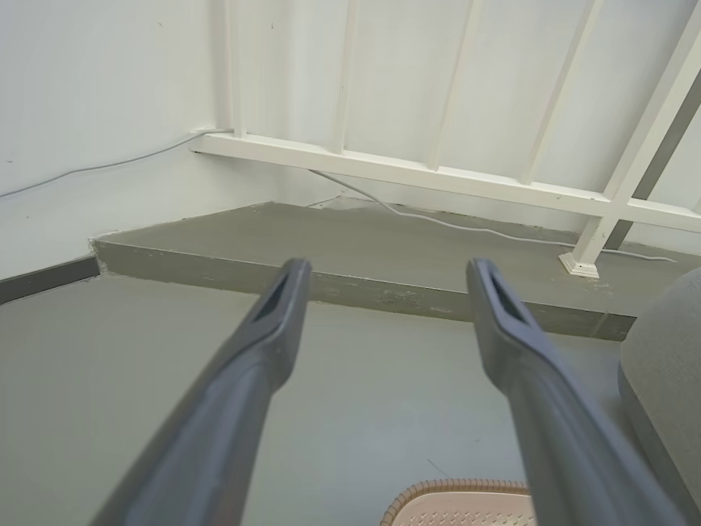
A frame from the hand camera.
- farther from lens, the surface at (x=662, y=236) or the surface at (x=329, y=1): the surface at (x=662, y=236)
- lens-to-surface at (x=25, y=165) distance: 60 centimeters
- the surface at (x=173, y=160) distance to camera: 74 centimeters
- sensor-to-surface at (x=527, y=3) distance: 78 centimeters
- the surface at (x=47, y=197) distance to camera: 64 centimeters
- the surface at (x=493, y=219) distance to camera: 103 centimeters
